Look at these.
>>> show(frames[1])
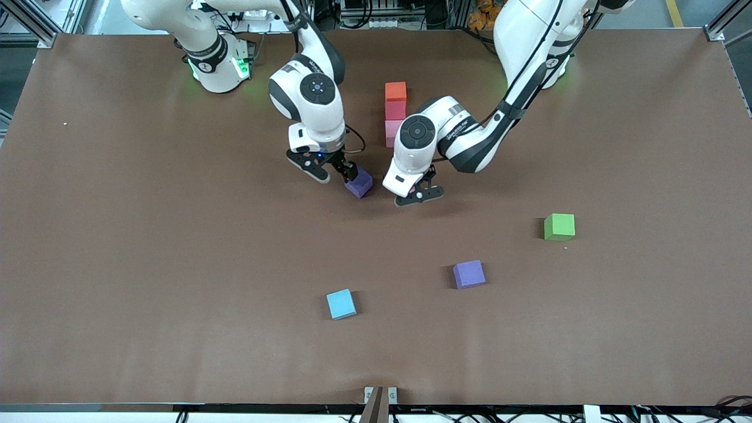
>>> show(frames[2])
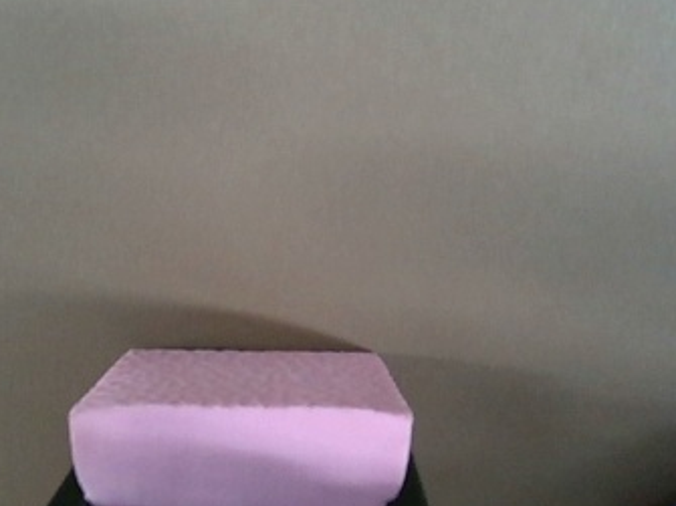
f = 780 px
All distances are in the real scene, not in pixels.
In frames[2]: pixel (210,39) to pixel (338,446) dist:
9cm
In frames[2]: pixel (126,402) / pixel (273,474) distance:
3cm
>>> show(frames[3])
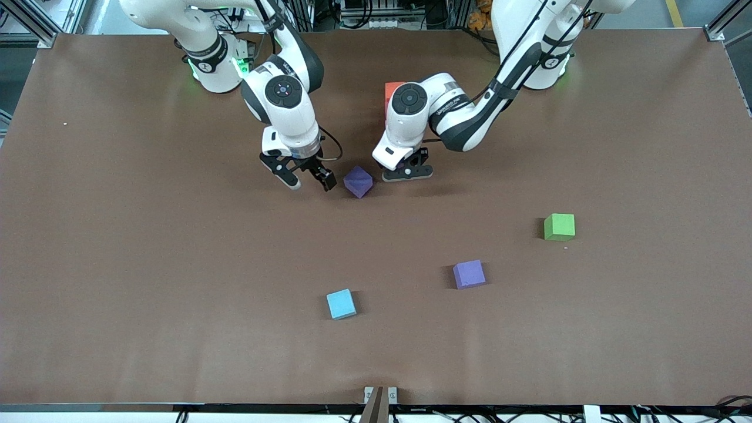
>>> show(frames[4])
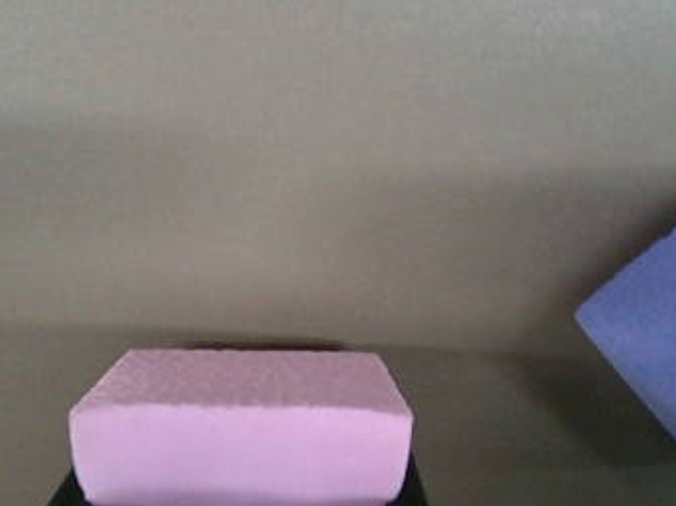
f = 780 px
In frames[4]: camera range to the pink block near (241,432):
13cm
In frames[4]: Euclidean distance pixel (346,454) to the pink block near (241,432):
2cm
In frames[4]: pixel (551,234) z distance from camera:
20cm
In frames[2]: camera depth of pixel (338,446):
13cm
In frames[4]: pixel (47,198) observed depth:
19cm
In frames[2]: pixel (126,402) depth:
13cm
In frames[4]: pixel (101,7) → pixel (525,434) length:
16cm
